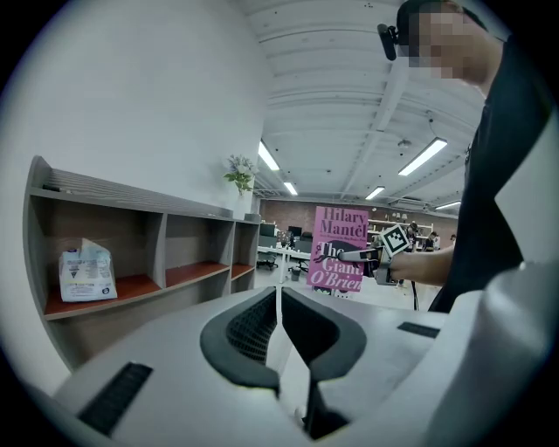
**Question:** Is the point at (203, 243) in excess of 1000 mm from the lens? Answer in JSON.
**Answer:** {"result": false}

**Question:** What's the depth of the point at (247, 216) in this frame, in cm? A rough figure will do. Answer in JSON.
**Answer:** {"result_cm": 81}

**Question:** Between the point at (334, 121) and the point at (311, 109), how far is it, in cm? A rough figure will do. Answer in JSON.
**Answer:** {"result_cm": 41}

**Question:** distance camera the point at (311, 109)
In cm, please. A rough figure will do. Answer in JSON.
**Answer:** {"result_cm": 146}

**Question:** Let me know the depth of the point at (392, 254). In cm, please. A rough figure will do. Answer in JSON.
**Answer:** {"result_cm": 27}

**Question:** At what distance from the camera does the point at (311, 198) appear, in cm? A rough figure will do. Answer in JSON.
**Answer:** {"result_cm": 469}

